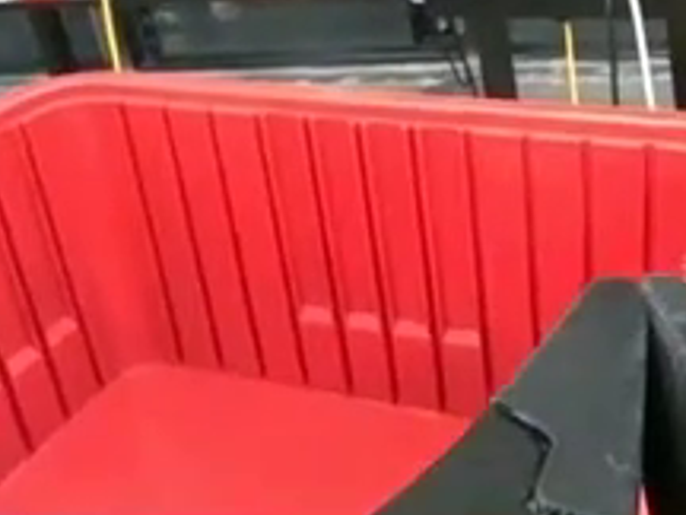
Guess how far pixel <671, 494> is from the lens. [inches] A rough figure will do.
Roughly 3 inches from the viewpoint.
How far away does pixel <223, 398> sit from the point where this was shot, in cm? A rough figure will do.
It's about 69 centimetres away.
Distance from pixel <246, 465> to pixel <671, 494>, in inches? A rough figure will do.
Just about 22 inches.
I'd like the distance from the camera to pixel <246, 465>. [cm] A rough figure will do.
I'd say 63 centimetres.
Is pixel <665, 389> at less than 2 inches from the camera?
No.
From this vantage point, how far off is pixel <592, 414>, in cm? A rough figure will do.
7 centimetres.
